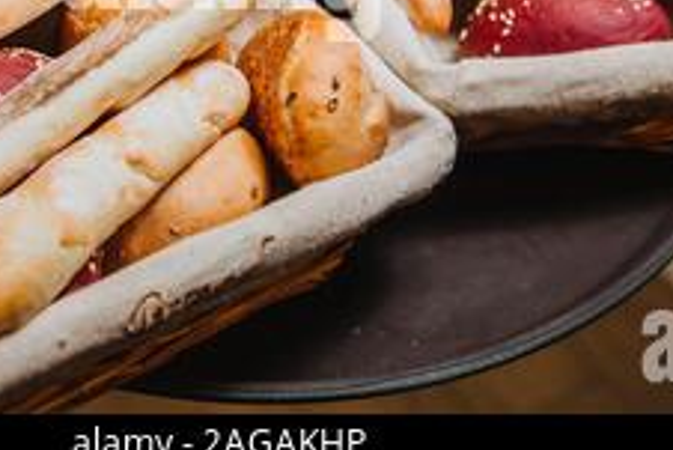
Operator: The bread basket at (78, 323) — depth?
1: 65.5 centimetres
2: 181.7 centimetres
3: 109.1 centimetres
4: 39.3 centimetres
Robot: 1
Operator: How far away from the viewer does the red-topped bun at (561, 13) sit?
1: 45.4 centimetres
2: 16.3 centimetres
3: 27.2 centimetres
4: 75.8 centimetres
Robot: 4
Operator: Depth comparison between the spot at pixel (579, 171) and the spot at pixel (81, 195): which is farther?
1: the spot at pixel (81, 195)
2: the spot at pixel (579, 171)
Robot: 2
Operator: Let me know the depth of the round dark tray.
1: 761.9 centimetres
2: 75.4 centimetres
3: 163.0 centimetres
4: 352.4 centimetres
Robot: 2
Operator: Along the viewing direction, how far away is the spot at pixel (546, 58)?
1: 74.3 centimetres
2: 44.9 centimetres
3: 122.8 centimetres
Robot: 1
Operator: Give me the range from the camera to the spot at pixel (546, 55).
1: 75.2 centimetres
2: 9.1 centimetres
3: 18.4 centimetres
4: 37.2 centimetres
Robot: 1
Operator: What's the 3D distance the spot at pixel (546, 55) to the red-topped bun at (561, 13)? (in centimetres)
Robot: 1.8 centimetres
